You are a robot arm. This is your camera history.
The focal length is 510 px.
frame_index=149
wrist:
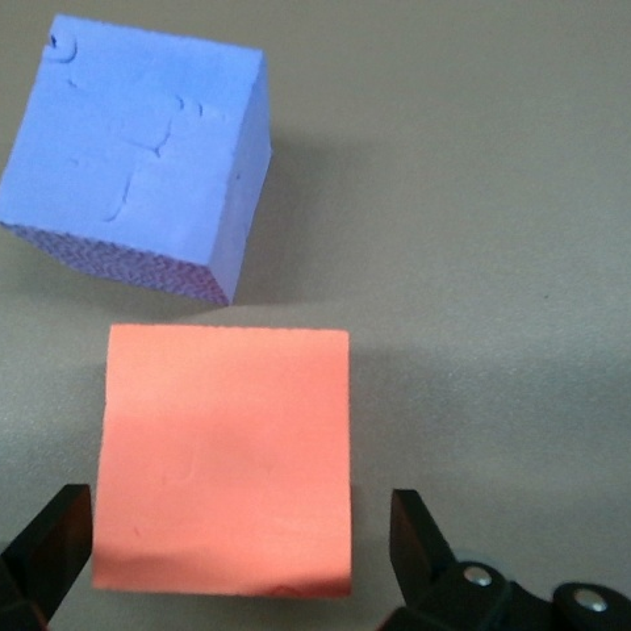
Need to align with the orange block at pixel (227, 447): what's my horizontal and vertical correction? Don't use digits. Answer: left zero centimetres; up four centimetres
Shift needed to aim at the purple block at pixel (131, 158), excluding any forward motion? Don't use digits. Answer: left three centimetres; up eleven centimetres
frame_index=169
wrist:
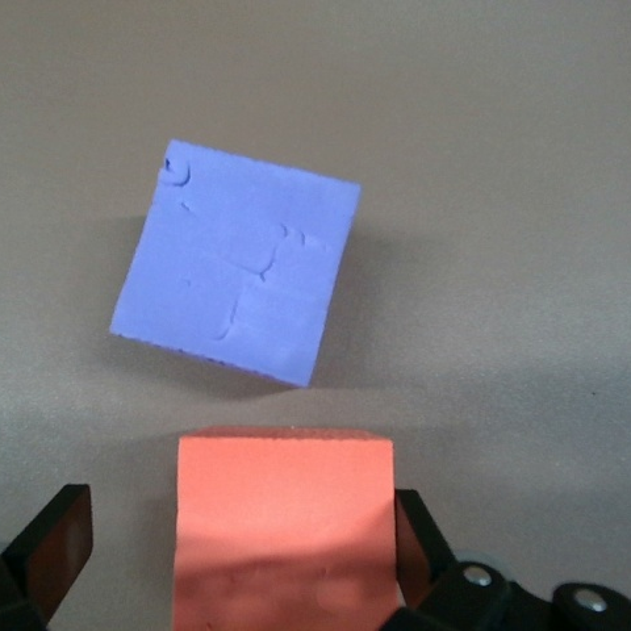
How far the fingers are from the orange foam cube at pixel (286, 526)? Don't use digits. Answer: three centimetres
